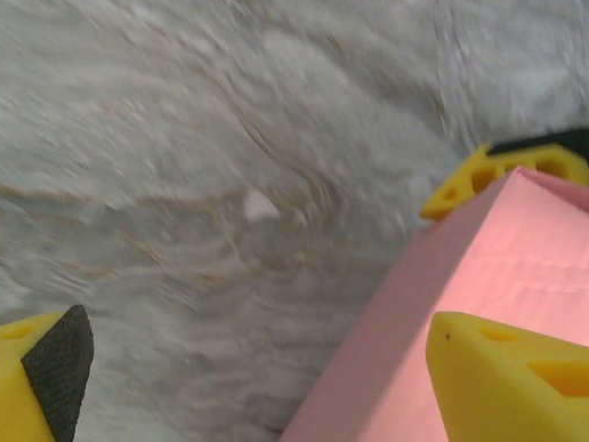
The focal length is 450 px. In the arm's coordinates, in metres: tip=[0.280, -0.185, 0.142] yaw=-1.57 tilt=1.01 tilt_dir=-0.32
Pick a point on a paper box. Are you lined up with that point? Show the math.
Paper box: pixel (518, 259)
Going straight down, the gripper lands at: (127, 370)
Gap right in the picture ~ 0.089 m
Gap up in the picture ~ 0.027 m
Picture right, in the arm's axes = (cos(yaw), sin(yaw)) = (cos(-1.57), sin(-1.57)) = (0.001, -1.000)
Picture up, in the arm's axes = (-sin(yaw), cos(yaw)) = (1.000, 0.001)
Move = gap right * picture right + gap up * picture up = 0.089 * (0.001, -1.000) + 0.027 * (1.000, 0.001) = (0.027, -0.089) m
New position = tip + move = (0.280, -0.185) + (0.027, -0.089) = (0.307, -0.274) m
Length of the move = sqrt(0.027**2 + (-0.089)**2) = 0.093 m
Lined up (within 0.02 m)? 0.093 >= 0.02, so no
